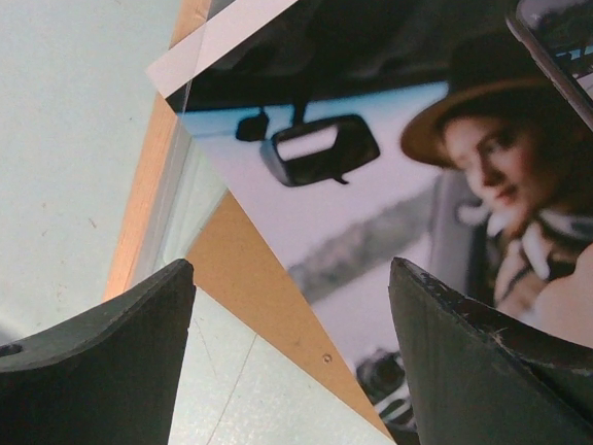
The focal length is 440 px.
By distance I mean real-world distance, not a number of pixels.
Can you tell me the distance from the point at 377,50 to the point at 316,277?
0.116m

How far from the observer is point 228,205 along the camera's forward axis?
0.241 m

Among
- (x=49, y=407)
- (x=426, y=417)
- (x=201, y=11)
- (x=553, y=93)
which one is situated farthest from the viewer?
(x=201, y=11)

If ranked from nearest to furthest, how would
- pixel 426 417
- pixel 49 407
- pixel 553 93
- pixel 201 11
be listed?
pixel 49 407 → pixel 426 417 → pixel 553 93 → pixel 201 11

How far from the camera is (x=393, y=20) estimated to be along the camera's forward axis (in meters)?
0.204

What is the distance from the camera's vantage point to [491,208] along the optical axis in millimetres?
207

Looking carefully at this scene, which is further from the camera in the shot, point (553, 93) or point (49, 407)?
point (553, 93)

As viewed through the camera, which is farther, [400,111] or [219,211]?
[219,211]

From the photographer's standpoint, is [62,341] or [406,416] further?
[406,416]

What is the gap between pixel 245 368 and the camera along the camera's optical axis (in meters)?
0.257

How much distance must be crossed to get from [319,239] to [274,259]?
28 millimetres

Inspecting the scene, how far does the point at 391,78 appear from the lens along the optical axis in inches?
8.21

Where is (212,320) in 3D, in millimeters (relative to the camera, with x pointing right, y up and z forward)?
(-49, -57, 258)

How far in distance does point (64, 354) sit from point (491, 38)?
0.204m

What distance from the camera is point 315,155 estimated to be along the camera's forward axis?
22.3cm

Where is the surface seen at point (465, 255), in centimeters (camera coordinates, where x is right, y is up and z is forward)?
(8.1, -1.6, 21.4)

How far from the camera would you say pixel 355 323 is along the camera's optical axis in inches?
9.19

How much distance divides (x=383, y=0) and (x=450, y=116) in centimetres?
6.2

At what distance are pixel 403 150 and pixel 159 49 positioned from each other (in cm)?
14.3

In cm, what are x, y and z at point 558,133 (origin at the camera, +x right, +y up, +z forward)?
(11.6, 3.9, 19.5)

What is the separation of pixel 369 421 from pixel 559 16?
0.712 feet

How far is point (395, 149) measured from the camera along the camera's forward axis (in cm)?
21.3

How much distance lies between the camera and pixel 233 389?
26.2cm
